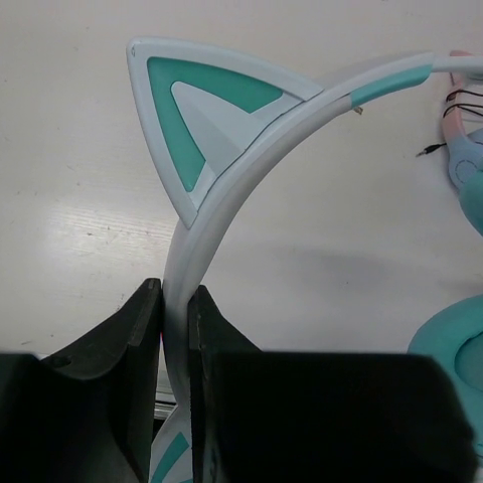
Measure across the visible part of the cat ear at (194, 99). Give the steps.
True size ≈ 4.4 cm
Edges: (134, 40), (246, 149)
Size in pixels = √((246 - 134)² + (149 - 40)²) = 156 px
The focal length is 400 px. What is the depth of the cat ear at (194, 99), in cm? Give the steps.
Distance = focal length × true size / size in pixels = 400 × 4.4 / 156 = 11.3 cm
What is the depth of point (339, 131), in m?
0.536
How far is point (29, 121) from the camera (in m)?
0.533
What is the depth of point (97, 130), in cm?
53.2
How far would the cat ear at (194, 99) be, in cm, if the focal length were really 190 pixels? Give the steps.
Distance = focal length × true size / size in pixels = 190 × 4.4 / 156 = 5.4 cm
